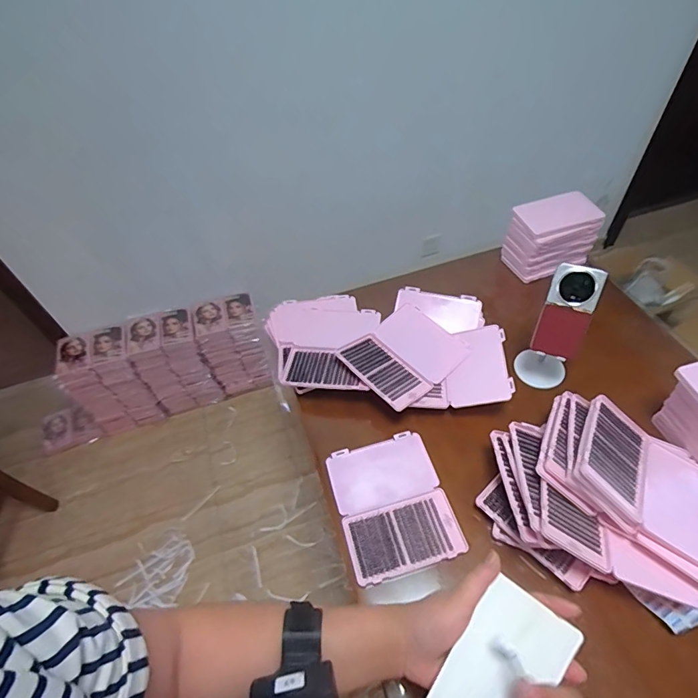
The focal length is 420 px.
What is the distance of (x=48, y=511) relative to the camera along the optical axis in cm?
168.2

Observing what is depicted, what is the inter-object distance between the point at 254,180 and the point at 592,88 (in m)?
1.437

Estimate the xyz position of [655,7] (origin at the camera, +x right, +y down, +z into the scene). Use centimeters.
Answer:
(112.0, -124.8, 154.6)

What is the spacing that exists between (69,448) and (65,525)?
319mm

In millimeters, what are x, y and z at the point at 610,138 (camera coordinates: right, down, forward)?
(1145, -922, 1855)

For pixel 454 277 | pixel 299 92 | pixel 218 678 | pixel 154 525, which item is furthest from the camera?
pixel 154 525

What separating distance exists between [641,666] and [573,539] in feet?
0.563

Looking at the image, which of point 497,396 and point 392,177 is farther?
point 392,177

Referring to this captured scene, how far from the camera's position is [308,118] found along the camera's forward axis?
51.33 inches

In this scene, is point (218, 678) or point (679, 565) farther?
point (679, 565)

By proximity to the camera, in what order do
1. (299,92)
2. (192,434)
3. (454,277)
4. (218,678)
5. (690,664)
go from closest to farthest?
1. (218,678)
2. (690,664)
3. (454,277)
4. (299,92)
5. (192,434)

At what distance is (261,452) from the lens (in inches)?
69.06

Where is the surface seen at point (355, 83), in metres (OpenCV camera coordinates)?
(0.020, -0.849, 1.351)

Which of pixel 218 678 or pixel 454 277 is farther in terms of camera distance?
pixel 454 277

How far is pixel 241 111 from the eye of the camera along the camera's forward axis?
3.460 ft

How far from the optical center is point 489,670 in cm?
37.7

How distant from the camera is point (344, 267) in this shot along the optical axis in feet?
6.468

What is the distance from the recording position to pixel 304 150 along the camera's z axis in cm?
138.9

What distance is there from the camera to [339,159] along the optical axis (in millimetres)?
1520

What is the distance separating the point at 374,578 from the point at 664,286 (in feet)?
6.089

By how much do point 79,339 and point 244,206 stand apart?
83.9cm

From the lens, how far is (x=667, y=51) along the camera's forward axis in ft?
5.364

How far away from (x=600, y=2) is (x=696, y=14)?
0.401 metres
